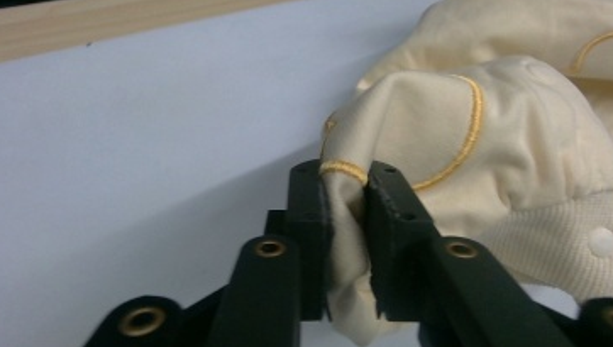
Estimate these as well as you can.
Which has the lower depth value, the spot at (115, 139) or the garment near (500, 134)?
The garment near (500, 134)
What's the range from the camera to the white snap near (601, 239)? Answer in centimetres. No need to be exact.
About 13 cm
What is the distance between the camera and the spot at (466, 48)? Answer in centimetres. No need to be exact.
About 20 cm
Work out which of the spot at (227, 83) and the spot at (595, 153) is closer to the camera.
The spot at (595, 153)
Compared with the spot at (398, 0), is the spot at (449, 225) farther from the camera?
Nope
